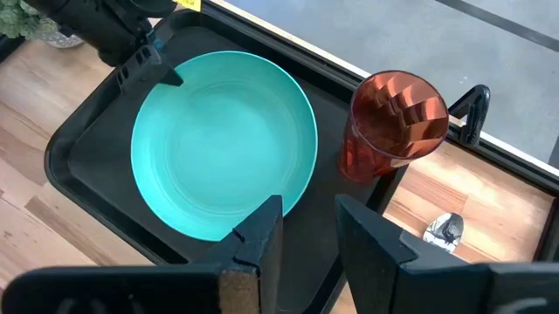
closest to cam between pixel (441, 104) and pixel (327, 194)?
pixel (441, 104)
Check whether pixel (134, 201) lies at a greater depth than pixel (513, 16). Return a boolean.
false
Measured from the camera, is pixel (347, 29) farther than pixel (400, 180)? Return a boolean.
true
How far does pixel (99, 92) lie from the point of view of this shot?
roughly 43 centimetres
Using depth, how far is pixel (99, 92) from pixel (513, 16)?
roughly 206 centimetres
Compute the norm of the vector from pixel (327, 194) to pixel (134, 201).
roughly 27 centimetres
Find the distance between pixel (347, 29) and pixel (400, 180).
roughly 138 centimetres
